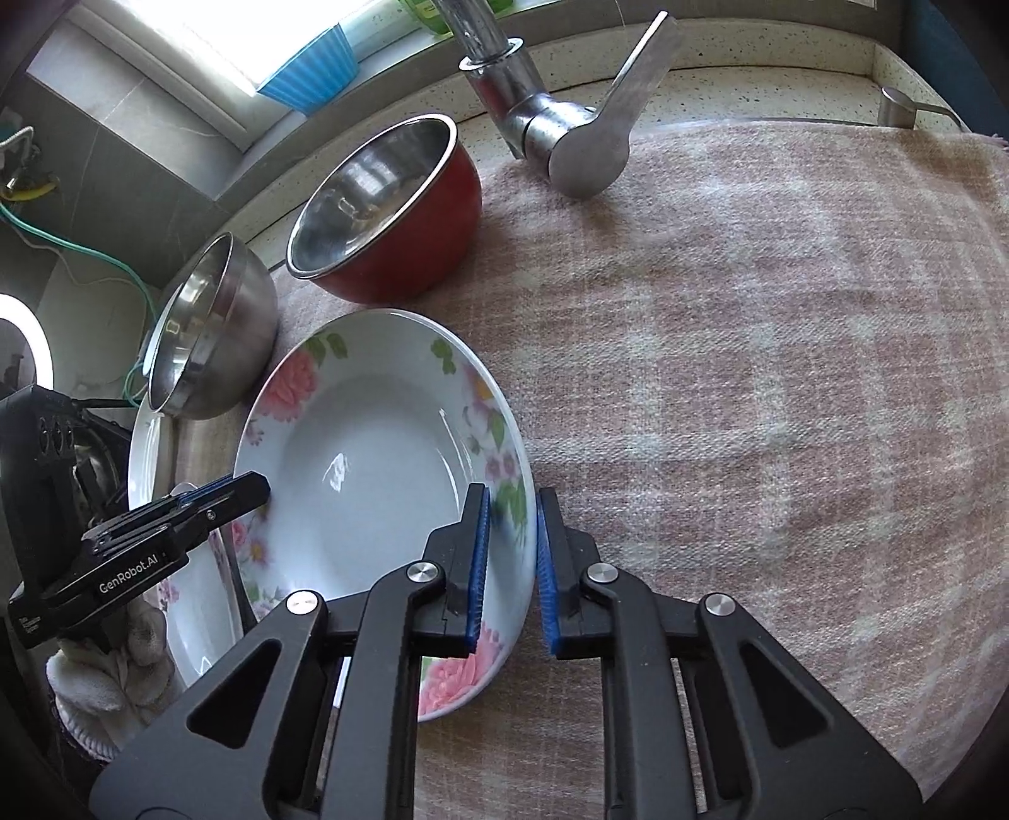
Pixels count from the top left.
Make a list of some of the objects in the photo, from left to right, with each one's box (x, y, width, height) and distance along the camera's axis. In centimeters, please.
- stainless steel bowl: [149, 233, 129, 186]; 18.2 cm
- red metal bowl: [286, 114, 196, 190]; 13.6 cm
- silver faucet: [433, 0, 249, 199]; 14.0 cm

